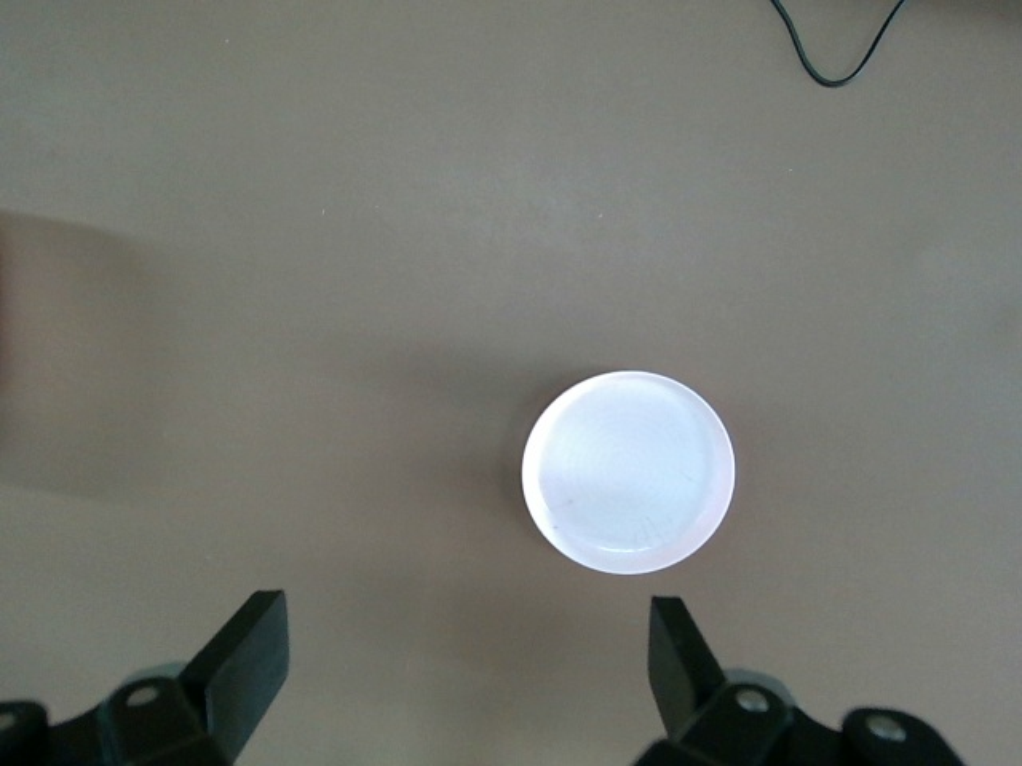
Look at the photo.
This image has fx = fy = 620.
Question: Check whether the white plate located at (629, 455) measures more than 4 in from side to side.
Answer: Yes.

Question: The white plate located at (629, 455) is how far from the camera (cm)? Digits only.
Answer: 55.3

